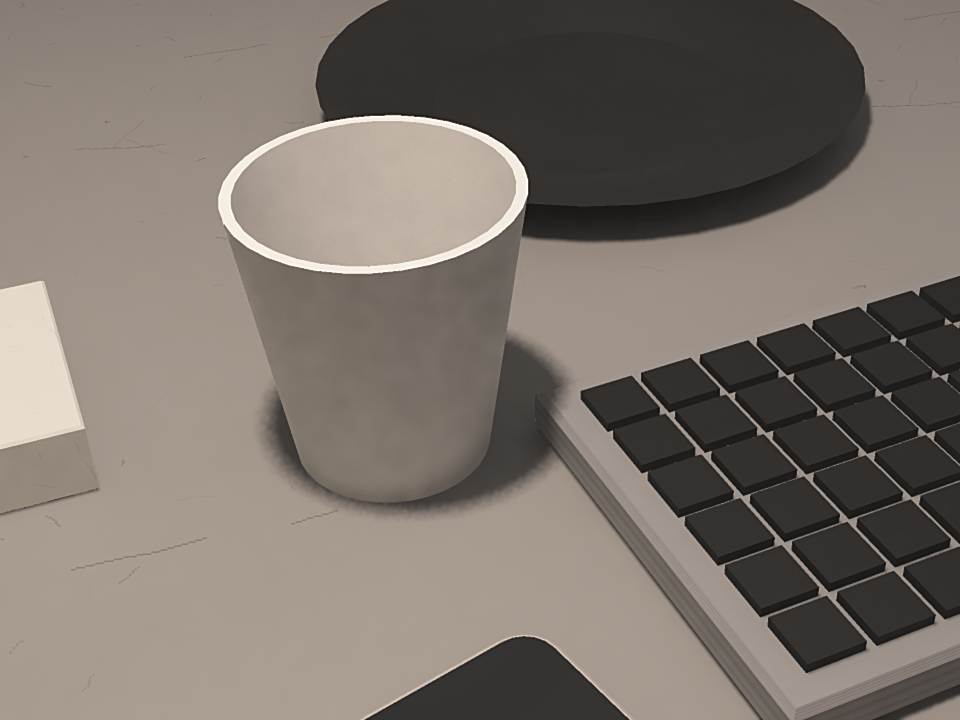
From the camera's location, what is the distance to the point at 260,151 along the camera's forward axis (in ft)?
1.334

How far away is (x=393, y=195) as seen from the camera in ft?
1.406

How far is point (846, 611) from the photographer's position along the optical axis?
1.182 ft

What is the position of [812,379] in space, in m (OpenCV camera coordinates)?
(0.092, 0.005, 0.427)

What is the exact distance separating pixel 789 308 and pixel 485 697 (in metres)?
0.189

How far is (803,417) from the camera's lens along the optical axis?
41.7 cm

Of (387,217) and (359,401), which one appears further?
(387,217)

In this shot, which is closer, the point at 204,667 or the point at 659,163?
the point at 204,667

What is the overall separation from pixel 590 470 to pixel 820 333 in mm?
88

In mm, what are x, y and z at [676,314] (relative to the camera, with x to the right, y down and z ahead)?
(62, -14, 484)

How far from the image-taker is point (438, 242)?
0.432 m

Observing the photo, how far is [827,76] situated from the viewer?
0.580 meters

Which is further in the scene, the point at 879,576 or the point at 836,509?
the point at 836,509

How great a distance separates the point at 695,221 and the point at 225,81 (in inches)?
8.34

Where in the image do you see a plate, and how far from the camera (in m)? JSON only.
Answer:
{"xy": [608, 87], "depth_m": 0.601}

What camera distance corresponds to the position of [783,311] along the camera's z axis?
0.483m

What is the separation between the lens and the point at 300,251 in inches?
16.74

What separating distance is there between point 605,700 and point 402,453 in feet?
0.296
